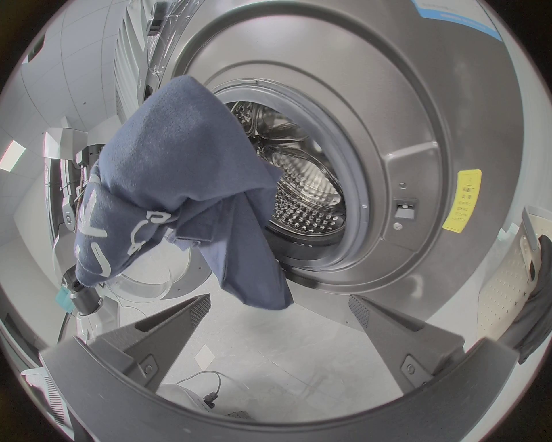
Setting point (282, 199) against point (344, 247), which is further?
point (282, 199)

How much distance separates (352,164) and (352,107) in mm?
45

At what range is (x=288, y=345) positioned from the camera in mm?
425

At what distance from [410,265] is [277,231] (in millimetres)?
301

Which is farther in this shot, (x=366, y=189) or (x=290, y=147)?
(x=290, y=147)

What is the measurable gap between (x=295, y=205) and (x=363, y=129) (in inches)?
15.68

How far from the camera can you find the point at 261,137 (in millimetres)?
500

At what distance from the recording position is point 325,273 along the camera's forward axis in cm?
26.3

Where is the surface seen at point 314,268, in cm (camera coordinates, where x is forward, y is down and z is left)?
(26.8, 8.9, -7.0)

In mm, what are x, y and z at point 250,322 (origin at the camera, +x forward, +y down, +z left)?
(538, 420, 108)

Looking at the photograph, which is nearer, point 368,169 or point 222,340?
point 368,169

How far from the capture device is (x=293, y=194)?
514 mm

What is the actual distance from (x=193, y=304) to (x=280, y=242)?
0.976 feet

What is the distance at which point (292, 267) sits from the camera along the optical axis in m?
0.34

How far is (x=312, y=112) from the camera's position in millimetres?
101

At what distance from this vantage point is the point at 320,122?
0.337 feet

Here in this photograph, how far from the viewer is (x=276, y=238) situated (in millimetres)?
378

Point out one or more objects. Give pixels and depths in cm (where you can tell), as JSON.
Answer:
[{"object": "drum", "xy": [299, 189], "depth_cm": 53.3}, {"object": "garment", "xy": [173, 173]}]
